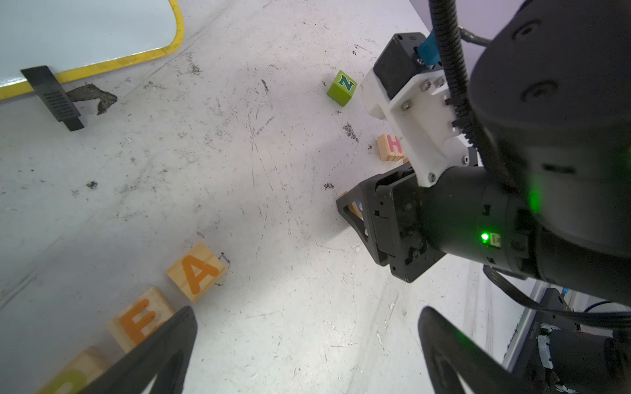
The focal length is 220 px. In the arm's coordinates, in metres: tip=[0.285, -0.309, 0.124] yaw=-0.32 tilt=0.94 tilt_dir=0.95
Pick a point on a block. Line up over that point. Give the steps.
Block: pixel (150, 311)
Spot straight below the gripper: (261, 309)
Gap right in the picture ≈ -0.077 m
Gap up in the picture ≈ 0.001 m
Picture right, in the arm's axes = (cos(yaw), sin(yaw)) = (cos(-0.32), sin(-0.32)) = (0.949, -0.315)
Picture up, in the arm's axes = (-sin(yaw), cos(yaw)) = (0.315, 0.949)
Move = gap right · picture right + gap up · picture up = -0.077 · (0.949, -0.315) + 0.001 · (0.315, 0.949) = (-0.073, 0.025) m
Target = tip + move = (0.285, -0.309) + (-0.073, 0.025) = (0.212, -0.284) m
Distance to move = √((-0.073)² + 0.025²) = 0.077 m
Lined up already (within 0.02 m)? 0.077 ≥ 0.02, so no
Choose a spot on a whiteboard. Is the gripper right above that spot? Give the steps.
Whiteboard: pixel (66, 34)
Spot straight below the gripper: (261, 309)
Gap right in the picture ≈ -0.157 m
Gap up in the picture ≈ 0.162 m
Picture right, in the arm's axes = (cos(yaw), sin(yaw)) = (cos(-0.32), sin(-0.32)) = (0.949, -0.315)
Picture up, in the arm's axes = (-sin(yaw), cos(yaw)) = (0.315, 0.949)
Move = gap right · picture right + gap up · picture up = -0.157 · (0.949, -0.315) + 0.162 · (0.315, 0.949) = (-0.098, 0.203) m
Target = tip + move = (0.285, -0.309) + (-0.098, 0.203) = (0.187, -0.106) m
Distance to move = √((-0.098)² + 0.203²) = 0.225 m
Lined up (within 0.02 m)? 0.225 ≥ 0.02, so no
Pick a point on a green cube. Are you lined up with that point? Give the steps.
Green cube: pixel (340, 92)
Spot straight below the gripper: (261, 309)
Gap right in the picture ≈ 0.077 m
Gap up in the picture ≈ 0.235 m
Picture right, in the arm's axes = (cos(yaw), sin(yaw)) = (cos(-0.32), sin(-0.32)) = (0.949, -0.315)
Picture up, in the arm's axes = (-sin(yaw), cos(yaw)) = (0.315, 0.949)
Move = gap right · picture right + gap up · picture up = 0.077 · (0.949, -0.315) + 0.235 · (0.315, 0.949) = (0.147, 0.199) m
Target = tip + move = (0.285, -0.309) + (0.147, 0.199) = (0.432, -0.110) m
Distance to move = √(0.147² + 0.199²) = 0.247 m
Lined up (within 0.02 m)? 0.247 ≥ 0.02, so no
